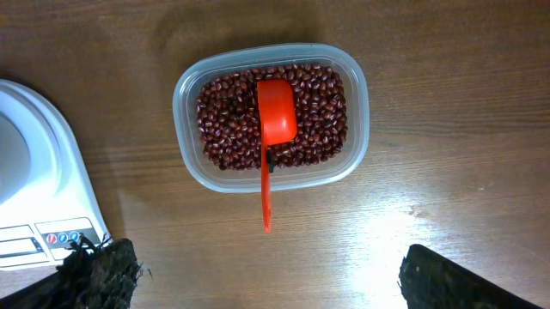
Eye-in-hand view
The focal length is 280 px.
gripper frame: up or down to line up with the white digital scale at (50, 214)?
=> Move the gripper down.
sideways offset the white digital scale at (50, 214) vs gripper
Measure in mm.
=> Probably 255 millimetres left.
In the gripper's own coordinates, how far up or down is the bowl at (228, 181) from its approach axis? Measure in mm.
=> You'd move 56 millimetres down.
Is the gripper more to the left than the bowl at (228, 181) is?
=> no
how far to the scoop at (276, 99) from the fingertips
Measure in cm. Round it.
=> roughly 16 centimetres
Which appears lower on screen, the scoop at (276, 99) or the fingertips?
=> In the picture, the fingertips appear lower than the scoop at (276, 99).
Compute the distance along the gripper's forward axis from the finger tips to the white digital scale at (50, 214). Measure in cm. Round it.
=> Roughly 18 centimetres.
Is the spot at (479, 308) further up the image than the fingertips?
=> No.
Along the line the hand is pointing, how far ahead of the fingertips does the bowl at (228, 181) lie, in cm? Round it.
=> 15 centimetres ahead.
